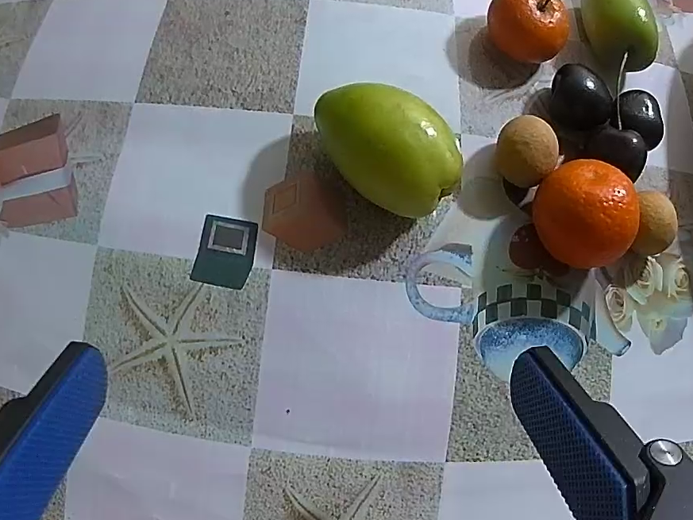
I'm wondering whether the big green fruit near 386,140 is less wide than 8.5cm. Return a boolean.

True

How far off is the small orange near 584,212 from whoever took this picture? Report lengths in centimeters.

14.2cm.

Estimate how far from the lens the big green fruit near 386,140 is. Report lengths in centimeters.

14.8cm.

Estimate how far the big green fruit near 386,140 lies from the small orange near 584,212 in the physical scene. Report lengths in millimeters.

71mm.

